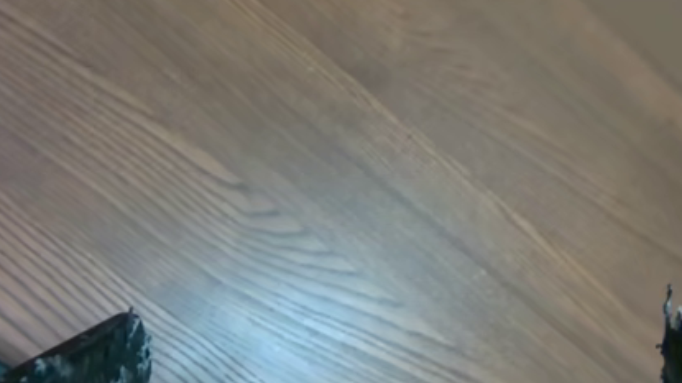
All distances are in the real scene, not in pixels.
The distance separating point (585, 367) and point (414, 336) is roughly 206 mm.
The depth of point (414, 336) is 502 mm.
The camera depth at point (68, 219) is 440 mm.
